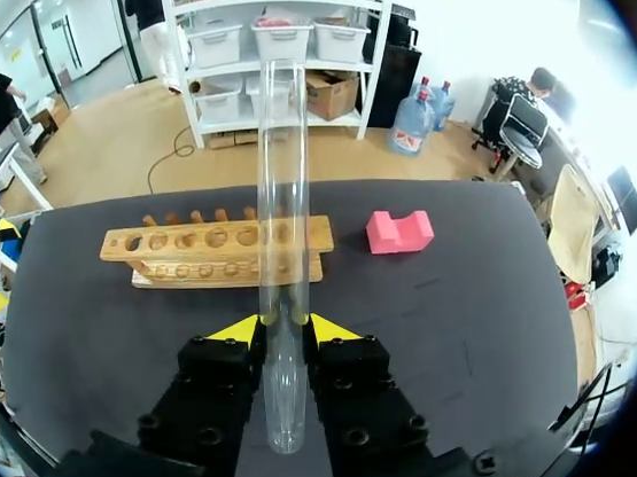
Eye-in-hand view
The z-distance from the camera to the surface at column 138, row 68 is 1.94 m.
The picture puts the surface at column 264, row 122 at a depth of 0.10 m.
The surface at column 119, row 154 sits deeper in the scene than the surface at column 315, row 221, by 1.19 m.
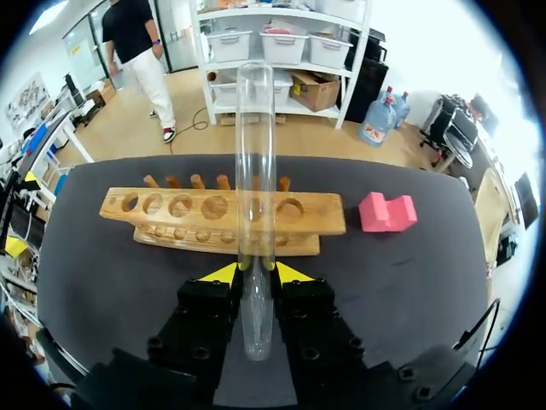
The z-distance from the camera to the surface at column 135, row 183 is 0.25 m.
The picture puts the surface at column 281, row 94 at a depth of 1.23 m.
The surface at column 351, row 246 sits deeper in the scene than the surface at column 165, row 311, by 0.04 m.
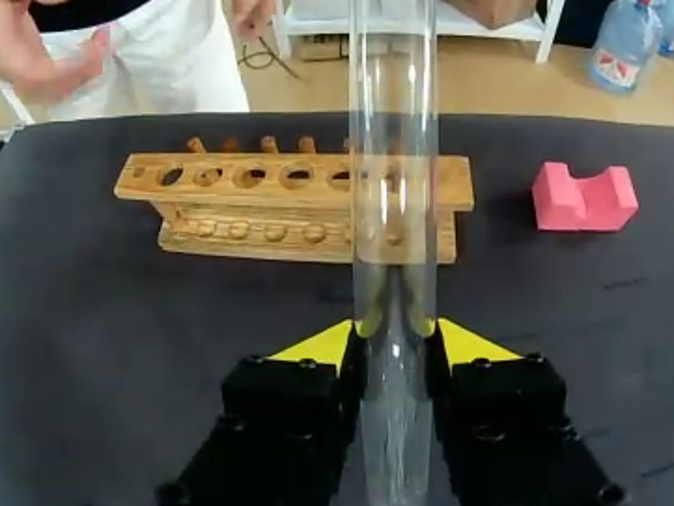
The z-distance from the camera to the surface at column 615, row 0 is 1.04 m.
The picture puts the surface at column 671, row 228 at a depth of 0.27 m.
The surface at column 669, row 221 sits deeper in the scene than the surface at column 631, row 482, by 0.08 m.
